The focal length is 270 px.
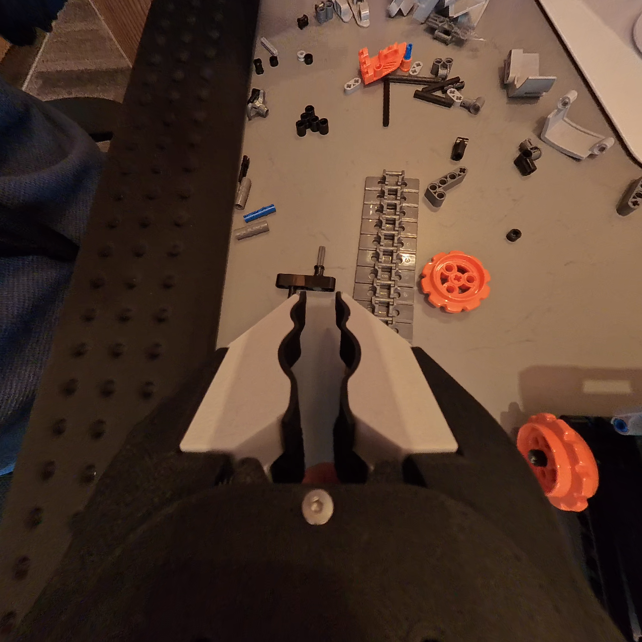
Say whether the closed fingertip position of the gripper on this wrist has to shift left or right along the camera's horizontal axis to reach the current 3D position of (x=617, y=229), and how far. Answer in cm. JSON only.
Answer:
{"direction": "right", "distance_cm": 19.3}

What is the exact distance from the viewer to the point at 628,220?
0.177 m

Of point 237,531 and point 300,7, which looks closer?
point 237,531

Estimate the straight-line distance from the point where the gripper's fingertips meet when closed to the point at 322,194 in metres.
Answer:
0.093

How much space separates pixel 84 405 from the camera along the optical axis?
150 mm

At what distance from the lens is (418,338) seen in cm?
16.7

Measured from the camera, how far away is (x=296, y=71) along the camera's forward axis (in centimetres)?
23.5

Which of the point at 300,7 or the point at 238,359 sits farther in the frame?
the point at 300,7

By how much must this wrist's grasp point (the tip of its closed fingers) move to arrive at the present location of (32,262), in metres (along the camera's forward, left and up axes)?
(0.019, 0.184, 0.022)

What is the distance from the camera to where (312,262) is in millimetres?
186

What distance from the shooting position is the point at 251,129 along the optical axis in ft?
0.727

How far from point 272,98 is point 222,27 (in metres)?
0.072

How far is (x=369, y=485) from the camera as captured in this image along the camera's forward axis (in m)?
0.054

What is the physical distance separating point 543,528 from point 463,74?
30.4cm

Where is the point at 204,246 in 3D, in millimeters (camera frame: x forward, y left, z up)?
(176, 77, 49)

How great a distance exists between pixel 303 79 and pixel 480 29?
15.8cm

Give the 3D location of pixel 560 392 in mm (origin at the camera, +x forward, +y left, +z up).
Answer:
(153, -136, -40)

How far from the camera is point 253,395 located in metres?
0.076

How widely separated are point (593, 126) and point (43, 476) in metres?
0.416

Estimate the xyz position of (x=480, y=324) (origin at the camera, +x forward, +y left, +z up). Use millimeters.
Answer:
(167, -99, -2)

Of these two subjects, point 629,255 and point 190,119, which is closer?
point 629,255

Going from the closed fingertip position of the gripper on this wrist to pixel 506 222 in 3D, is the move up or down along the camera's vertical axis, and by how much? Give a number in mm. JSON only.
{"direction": "up", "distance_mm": 52}

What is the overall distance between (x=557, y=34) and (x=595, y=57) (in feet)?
0.128

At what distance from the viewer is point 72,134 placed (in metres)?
0.223

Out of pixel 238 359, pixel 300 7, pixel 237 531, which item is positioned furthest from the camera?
pixel 300 7

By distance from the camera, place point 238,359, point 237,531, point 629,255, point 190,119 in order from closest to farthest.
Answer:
point 237,531
point 238,359
point 629,255
point 190,119

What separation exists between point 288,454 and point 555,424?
0.133m
